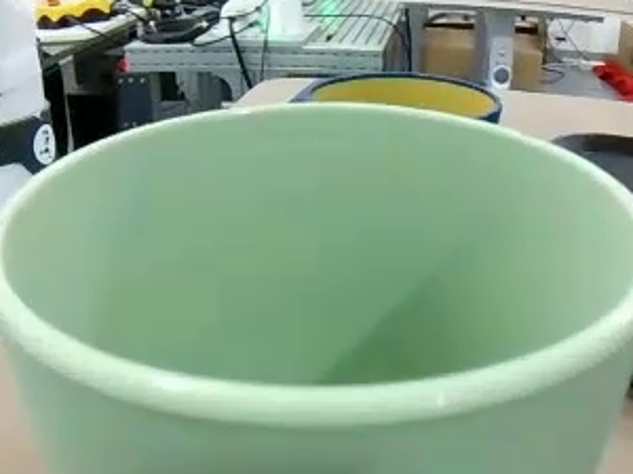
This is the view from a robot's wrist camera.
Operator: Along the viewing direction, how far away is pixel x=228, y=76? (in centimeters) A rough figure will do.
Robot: 171 centimeters
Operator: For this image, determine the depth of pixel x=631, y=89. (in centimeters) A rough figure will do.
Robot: 373 centimeters
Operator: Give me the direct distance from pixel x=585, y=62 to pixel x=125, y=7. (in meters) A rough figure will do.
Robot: 3.05 meters
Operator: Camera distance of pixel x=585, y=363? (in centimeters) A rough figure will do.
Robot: 6 centimeters
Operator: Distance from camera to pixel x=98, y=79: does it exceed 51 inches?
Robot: yes
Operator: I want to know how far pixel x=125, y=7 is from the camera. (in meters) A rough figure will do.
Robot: 1.93 meters
